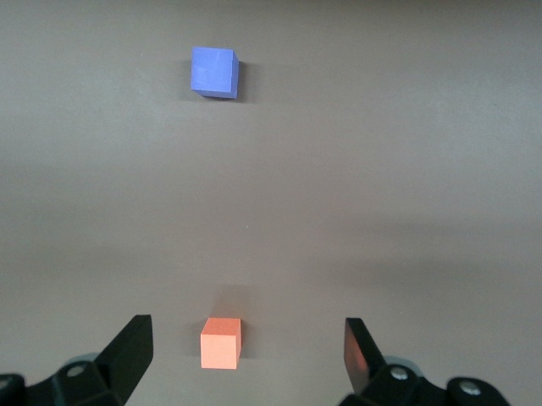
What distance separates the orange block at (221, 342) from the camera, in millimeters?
541 millimeters.
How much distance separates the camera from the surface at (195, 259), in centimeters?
58.1 centimeters.
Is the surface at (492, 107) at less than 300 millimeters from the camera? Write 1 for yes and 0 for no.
0
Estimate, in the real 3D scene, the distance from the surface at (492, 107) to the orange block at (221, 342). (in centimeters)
58.5 centimeters.
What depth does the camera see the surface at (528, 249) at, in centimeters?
55.9 centimeters.
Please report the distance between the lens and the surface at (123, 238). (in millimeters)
579 millimeters.
